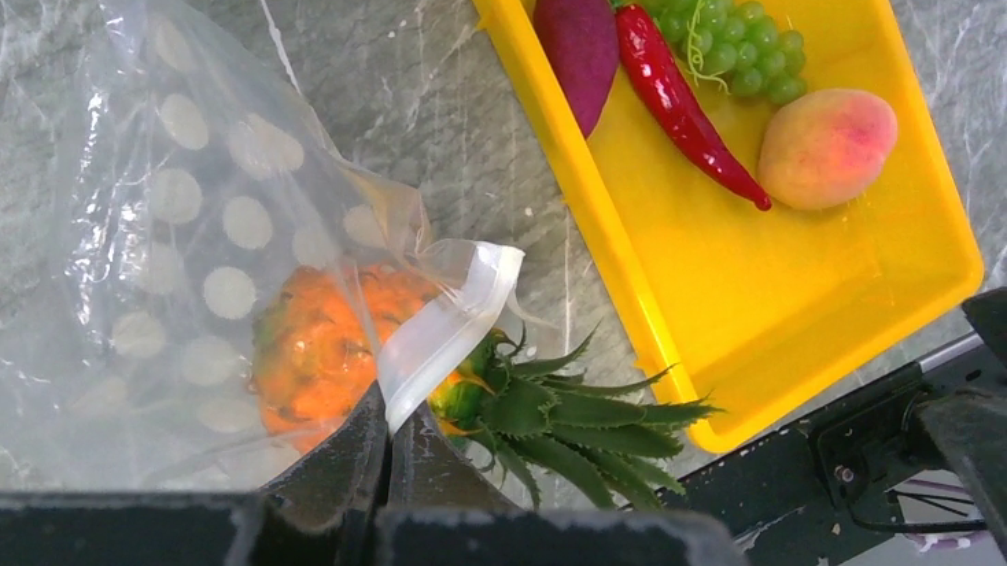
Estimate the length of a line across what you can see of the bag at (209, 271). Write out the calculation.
Physical size ≈ 26.7 cm
Edges: (58, 476), (320, 124)
Size in pixels = sqrt((320 - 58)^2 + (476 - 124)^2) = 439 px
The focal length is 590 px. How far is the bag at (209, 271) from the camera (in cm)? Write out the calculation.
Depth = focal length * physical size / size in pixels = 590 * 26.7 / 439 = 35.9 cm
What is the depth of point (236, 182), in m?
0.357
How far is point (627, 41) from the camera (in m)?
0.382
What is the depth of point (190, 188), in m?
0.355
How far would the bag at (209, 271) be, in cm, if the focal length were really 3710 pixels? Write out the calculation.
Depth = focal length * physical size / size in pixels = 3710 * 26.7 / 439 = 225.6 cm
